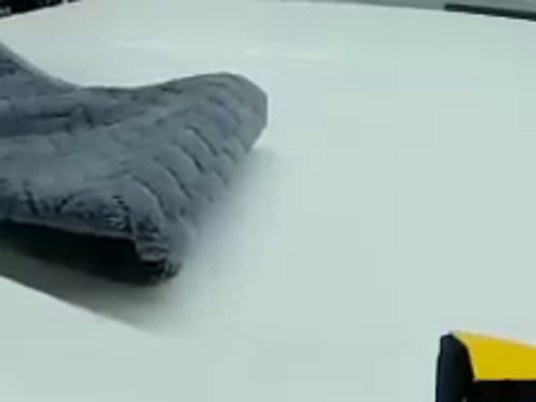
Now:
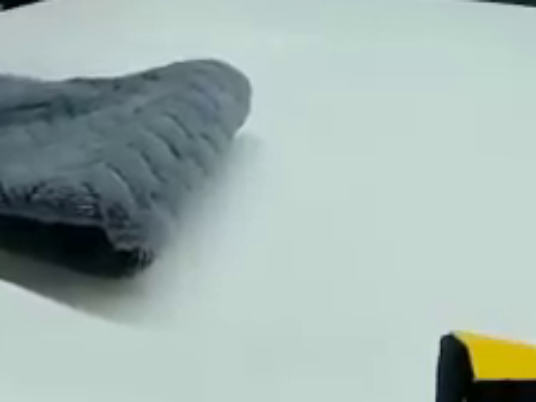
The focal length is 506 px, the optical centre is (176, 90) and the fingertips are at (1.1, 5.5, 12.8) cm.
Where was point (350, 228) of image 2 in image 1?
[363, 239]
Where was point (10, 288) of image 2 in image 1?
[31, 293]
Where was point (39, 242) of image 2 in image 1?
[66, 252]
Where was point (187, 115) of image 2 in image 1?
[208, 128]
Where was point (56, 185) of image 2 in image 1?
[86, 197]
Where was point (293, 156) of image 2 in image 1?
[309, 167]
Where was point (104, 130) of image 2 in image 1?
[128, 142]
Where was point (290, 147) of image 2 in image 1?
[307, 158]
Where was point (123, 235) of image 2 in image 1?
[151, 247]
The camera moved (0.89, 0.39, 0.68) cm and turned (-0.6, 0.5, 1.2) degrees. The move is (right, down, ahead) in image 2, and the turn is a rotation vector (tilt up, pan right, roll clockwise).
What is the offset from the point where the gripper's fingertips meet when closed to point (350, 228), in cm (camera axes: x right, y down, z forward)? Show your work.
In image 1: (363, 239)
Lens distortion: too large to triangulate
Depth ≈ 21.1 cm
Right of the camera ≈ 7.8 cm
Down from the camera ≈ 6.2 cm
Offset = (right, down, depth) - fingertips = (7.8, 6.2, 21.1) - (1.1, 5.5, 12.8) = (6.7, 0.7, 8.3) cm
If I closed now, would that point be between the fingertips? no
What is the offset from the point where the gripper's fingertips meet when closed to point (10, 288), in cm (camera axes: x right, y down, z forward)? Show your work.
In image 1: (31, 293)
Lens distortion: too large to triangulate
Depth ≈ 18.4 cm
Right of the camera ≈ -6.6 cm
Down from the camera ≈ 8.0 cm
Offset = (right, down, depth) - fingertips = (-6.6, 8.0, 18.4) - (1.1, 5.5, 12.8) = (-7.7, 2.5, 5.6) cm
If I closed now, would that point be between the fingertips? no
